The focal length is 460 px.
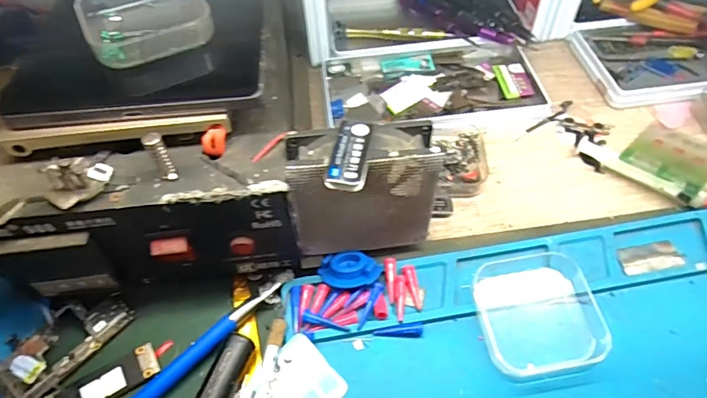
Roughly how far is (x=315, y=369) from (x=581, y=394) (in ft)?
0.46

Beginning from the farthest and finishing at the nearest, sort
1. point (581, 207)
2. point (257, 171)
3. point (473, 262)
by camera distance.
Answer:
point (581, 207)
point (473, 262)
point (257, 171)

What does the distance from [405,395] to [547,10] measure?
341 millimetres

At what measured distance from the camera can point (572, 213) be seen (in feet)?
1.02

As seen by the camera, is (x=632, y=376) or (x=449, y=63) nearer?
(x=632, y=376)

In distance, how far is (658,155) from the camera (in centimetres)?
32.7

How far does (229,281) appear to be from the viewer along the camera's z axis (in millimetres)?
282

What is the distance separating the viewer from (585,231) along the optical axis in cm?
29.5

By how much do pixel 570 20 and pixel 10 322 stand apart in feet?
1.63

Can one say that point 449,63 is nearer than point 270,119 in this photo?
No

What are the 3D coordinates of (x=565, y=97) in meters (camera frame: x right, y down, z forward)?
(0.179, -0.085, 0.386)

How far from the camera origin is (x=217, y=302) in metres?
0.28

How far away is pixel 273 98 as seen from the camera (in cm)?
26.1

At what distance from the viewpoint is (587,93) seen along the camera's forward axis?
0.38 meters

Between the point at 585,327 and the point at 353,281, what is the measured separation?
133 millimetres

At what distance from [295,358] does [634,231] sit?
22.5 cm

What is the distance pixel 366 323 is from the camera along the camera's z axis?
0.26m

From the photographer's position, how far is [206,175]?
0.749 ft

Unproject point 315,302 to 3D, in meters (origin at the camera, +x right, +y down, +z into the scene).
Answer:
(-0.022, 0.061, 0.271)

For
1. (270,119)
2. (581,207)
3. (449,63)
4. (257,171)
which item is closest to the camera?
(257,171)

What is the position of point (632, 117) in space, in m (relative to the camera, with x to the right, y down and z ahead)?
(0.223, -0.065, 0.366)

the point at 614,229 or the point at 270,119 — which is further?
the point at 614,229

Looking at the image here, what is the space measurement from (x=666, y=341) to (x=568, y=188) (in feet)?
0.38
